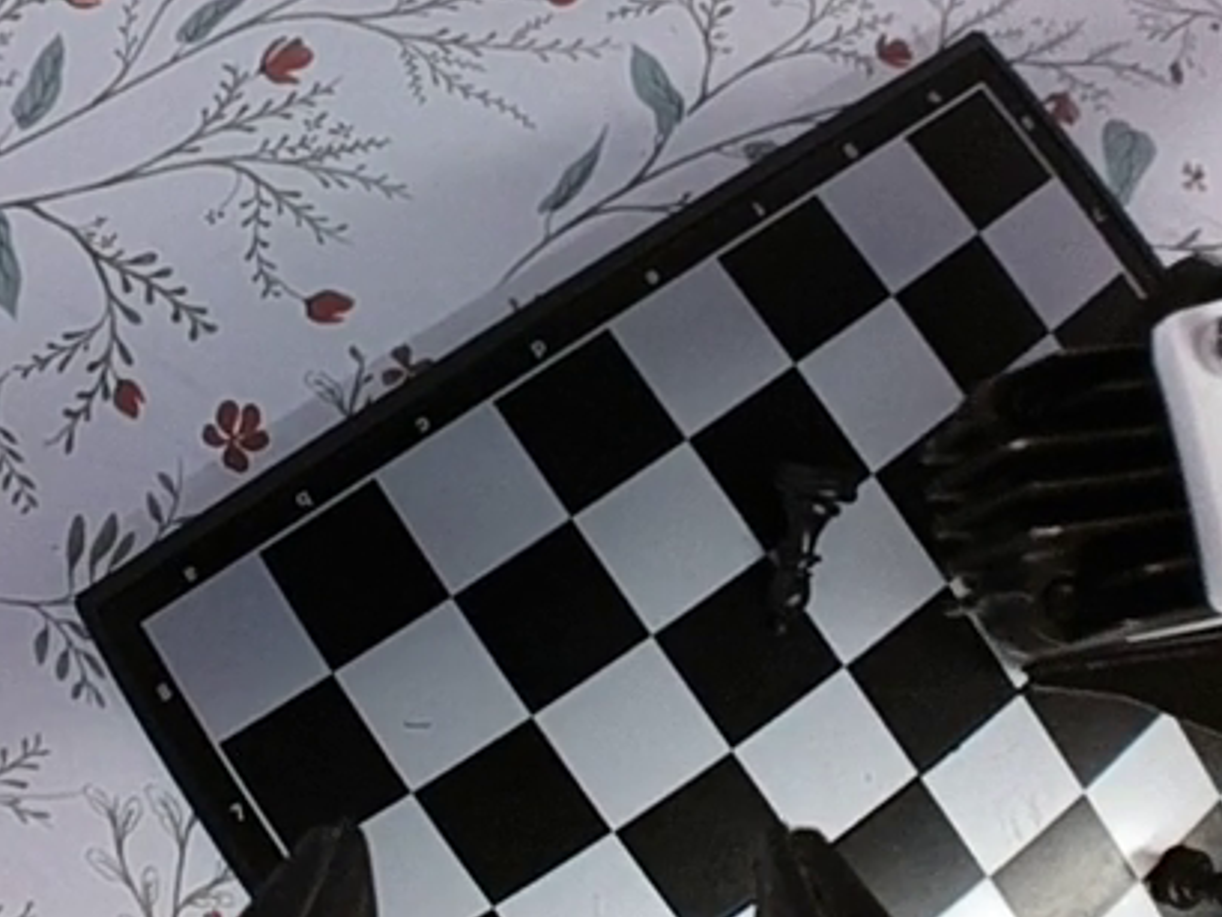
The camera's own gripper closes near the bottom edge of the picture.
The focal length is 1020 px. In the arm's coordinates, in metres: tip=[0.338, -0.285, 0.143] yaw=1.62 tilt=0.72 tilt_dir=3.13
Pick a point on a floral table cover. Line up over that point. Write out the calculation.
Floral table cover: at (207, 28)
Where the gripper would land: (537, 751)
Error right in the image ≈ -0.096 m
Error up in the image ≈ 0.190 m
Image right, in the arm's axes = (cos(yaw), sin(yaw)) = (cos(1.62), sin(1.62)) = (-0.049, 0.999)
Image up, in the arm's axes = (-sin(yaw), cos(yaw)) = (-0.999, -0.049)
Move = error right * image right + error up * image up = -0.096 * (-0.049, 0.999) + 0.190 * (-0.999, -0.049) = (-0.185, -0.105) m
New position = tip + move = (0.338, -0.285) + (-0.185, -0.105) = (0.153, -0.390) m
Length of the move = sqrt((-0.185)^2 + (-0.105)^2) = 0.213 m
Lined up already (within 0.02 m)? 0.213 >= 0.02, so no
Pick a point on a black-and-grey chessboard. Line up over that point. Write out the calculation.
Black-and-grey chessboard: at (473, 634)
Where the gripper would land: (537, 751)
Error right in the image ≈ -0.014 m
Error up in the image ≈ 0.026 m
Image right, in the arm's axes = (cos(yaw), sin(yaw)) = (cos(1.62), sin(1.62)) = (-0.049, 0.999)
Image up, in the arm's axes = (-sin(yaw), cos(yaw)) = (-0.999, -0.049)
Move = error right * image right + error up * image up = -0.014 * (-0.049, 0.999) + 0.026 * (-0.999, -0.049) = (-0.025, -0.015) m
New position = tip + move = (0.338, -0.285) + (-0.025, -0.015) = (0.313, -0.300) m
Length of the move = sqrt((-0.025)^2 + (-0.015)^2) = 0.029 m
Lined up already (within 0.02 m)? 0.029 >= 0.02, so no
